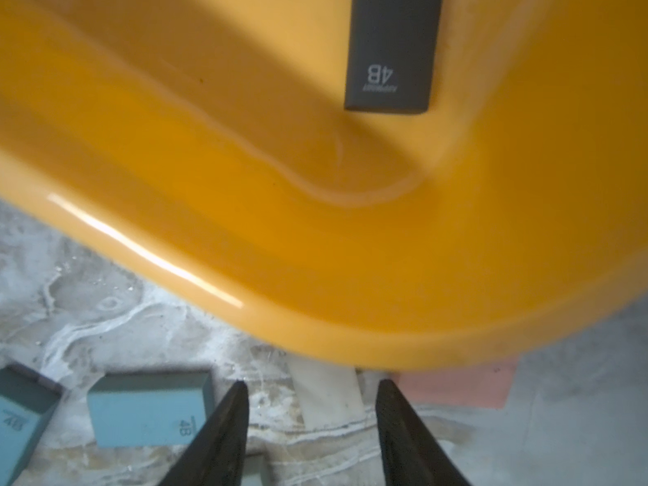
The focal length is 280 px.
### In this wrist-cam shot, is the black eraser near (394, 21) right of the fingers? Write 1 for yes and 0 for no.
1

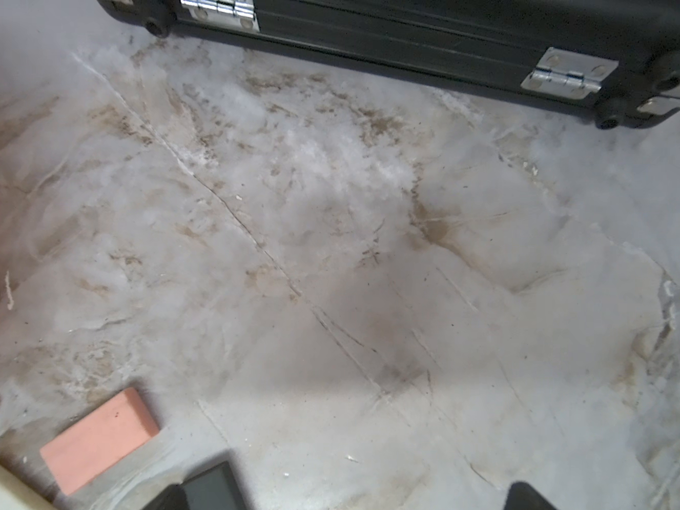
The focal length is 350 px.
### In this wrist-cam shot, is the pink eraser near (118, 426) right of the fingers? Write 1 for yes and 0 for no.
0

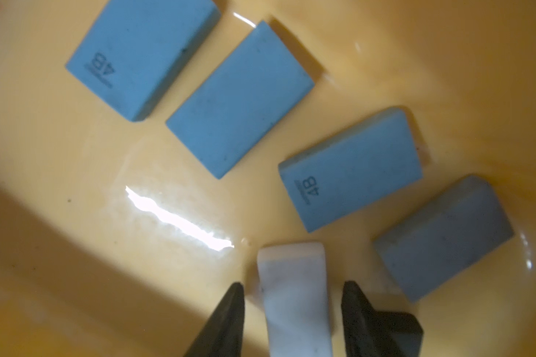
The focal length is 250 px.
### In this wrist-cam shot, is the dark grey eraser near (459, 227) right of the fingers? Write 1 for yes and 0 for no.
1

